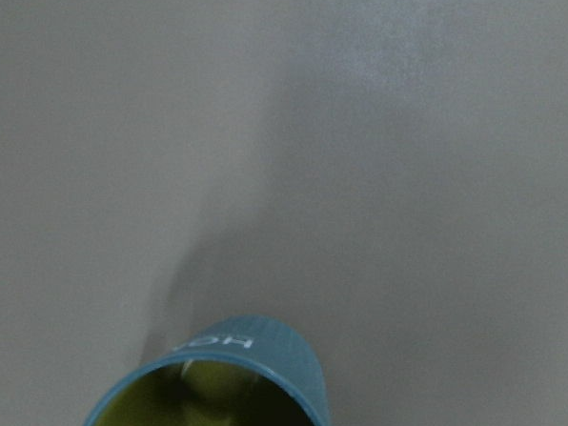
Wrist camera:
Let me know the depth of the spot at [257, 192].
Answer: 24.3 centimeters
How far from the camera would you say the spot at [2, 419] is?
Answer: 23.5 centimeters
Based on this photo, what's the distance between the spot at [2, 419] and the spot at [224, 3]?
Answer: 25.7 centimeters
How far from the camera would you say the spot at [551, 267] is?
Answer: 24.2 centimeters
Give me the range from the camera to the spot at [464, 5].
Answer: 25.0 centimeters
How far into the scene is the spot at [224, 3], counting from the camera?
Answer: 24.9 centimeters
